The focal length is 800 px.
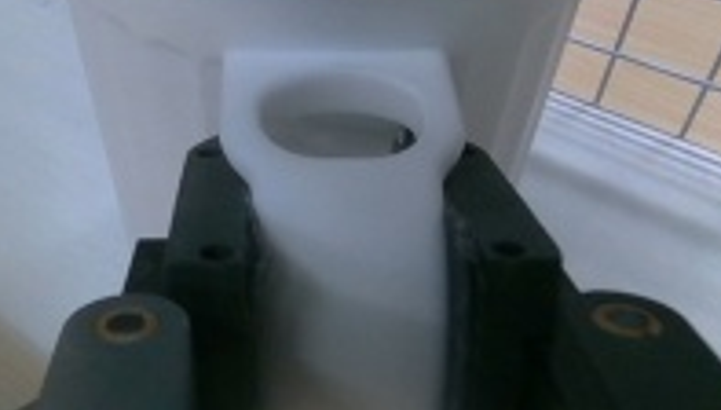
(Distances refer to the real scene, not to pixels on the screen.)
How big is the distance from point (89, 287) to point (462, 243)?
0.13m

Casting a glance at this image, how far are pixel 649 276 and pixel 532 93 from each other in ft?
0.28

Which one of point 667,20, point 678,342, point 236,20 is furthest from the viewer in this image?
point 667,20

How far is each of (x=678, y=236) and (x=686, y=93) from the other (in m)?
0.07

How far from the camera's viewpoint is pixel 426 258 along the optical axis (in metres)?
0.08

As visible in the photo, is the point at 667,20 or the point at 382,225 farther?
the point at 667,20

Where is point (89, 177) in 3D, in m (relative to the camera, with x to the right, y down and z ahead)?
(-0.075, -0.007, 0.212)

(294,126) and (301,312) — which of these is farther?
(294,126)

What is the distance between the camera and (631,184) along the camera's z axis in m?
0.23

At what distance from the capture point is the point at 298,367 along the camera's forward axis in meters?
0.08

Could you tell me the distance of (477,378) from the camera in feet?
0.26

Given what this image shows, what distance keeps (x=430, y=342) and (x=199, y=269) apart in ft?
0.08

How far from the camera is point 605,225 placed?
21.5 cm

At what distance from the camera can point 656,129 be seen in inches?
9.49

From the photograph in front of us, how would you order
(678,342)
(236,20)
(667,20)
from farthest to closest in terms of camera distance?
1. (667,20)
2. (236,20)
3. (678,342)

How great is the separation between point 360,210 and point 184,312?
0.02 meters

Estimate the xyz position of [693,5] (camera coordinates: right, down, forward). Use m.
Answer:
(0.121, -0.074, 0.304)

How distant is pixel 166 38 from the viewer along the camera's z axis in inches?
4.11

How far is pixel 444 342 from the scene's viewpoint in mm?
83

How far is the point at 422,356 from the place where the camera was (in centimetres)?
8.2

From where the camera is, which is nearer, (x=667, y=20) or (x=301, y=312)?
(x=301, y=312)

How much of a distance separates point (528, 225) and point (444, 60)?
0.093 ft

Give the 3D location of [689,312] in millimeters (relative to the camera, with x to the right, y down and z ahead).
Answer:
(76, 25, 199)
